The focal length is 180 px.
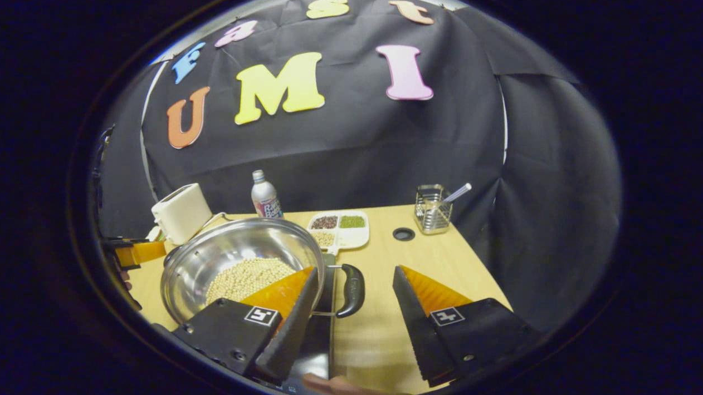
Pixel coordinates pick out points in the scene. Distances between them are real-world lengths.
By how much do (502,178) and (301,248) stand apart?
2.809 ft

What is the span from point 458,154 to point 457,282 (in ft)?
1.850

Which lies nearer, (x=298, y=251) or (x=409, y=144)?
(x=298, y=251)

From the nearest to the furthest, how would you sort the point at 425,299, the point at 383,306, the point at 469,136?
1. the point at 425,299
2. the point at 383,306
3. the point at 469,136

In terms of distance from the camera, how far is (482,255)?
2.338ft

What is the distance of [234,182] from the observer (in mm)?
636

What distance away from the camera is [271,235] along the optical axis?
0.289 m

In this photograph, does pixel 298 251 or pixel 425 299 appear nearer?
pixel 425 299

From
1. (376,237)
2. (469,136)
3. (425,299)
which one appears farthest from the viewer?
(469,136)

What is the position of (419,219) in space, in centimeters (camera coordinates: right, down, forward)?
(16.9, 6.1, 42.2)

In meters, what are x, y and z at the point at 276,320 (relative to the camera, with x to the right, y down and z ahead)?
(-0.037, 0.068, 0.063)

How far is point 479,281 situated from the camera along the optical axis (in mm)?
234

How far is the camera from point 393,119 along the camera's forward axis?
56.5cm

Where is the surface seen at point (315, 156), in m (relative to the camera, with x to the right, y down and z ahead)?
(-0.129, -0.167, 0.613)

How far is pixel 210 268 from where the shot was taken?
237 millimetres

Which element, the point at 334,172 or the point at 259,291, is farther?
the point at 334,172

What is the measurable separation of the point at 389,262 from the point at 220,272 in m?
0.337

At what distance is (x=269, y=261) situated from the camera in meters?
0.283

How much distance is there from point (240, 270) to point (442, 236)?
0.439 metres

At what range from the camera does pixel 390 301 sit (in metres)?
0.241

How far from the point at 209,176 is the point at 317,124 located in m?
0.545

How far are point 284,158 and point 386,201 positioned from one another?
16.85 inches

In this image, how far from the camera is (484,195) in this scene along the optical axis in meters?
0.666
